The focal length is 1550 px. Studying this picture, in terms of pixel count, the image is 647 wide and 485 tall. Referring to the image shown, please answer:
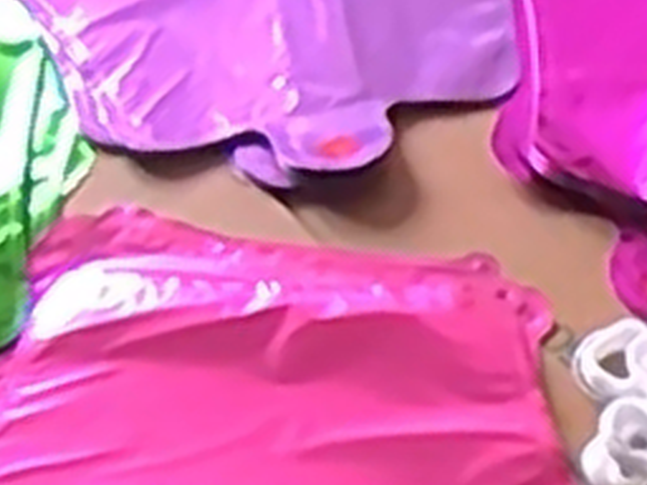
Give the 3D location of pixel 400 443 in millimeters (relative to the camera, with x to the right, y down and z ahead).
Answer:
(25, 66, 513)

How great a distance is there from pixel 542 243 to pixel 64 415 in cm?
18.4

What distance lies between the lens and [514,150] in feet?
1.956

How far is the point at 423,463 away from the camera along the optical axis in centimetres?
50.6

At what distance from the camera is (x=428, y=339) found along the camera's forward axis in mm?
536

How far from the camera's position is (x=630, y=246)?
569mm

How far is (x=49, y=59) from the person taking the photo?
637 millimetres

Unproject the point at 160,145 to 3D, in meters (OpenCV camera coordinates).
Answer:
(-0.064, -0.038, 0.600)

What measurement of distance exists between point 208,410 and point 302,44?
6.96 inches

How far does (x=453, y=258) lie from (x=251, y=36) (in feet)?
0.454

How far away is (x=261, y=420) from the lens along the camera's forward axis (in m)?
0.524

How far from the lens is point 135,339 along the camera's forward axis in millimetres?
547

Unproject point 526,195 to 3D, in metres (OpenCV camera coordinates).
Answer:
(0.077, -0.018, 0.584)

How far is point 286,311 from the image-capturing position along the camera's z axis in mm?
548

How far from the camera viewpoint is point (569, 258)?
0.567 metres

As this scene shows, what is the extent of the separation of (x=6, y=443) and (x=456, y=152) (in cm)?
20.2
